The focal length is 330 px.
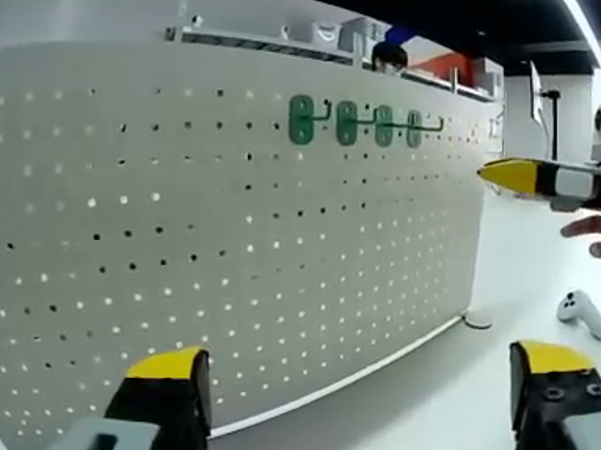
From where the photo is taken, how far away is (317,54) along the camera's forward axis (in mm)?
2534

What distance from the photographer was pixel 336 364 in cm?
37.6

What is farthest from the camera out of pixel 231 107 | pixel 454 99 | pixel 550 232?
pixel 550 232

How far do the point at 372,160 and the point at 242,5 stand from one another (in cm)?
293.1

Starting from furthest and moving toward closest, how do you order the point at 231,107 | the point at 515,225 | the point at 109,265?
the point at 515,225, the point at 231,107, the point at 109,265

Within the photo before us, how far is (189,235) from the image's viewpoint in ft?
0.84

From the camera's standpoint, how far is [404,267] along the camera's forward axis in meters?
0.40

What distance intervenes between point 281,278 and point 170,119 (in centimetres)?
17.1

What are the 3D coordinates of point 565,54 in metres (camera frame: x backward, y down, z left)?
(-3.332, -2.584, -3.946)

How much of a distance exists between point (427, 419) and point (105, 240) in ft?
1.20

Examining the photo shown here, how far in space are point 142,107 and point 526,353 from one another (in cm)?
26.4

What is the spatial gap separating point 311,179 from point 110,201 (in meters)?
0.18

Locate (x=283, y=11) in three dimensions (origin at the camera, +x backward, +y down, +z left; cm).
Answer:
(-270.2, -200.8, 24.3)

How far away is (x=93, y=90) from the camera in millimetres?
191

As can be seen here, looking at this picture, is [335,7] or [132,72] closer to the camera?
[132,72]

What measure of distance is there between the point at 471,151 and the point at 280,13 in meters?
2.97

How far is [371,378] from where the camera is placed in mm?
399

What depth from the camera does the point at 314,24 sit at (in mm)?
2373

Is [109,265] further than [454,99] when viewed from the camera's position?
No

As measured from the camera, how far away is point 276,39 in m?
2.24

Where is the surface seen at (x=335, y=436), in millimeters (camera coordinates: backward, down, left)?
(-307, 231, -27)

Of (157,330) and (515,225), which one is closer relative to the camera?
(157,330)

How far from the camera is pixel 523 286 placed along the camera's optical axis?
0.61m
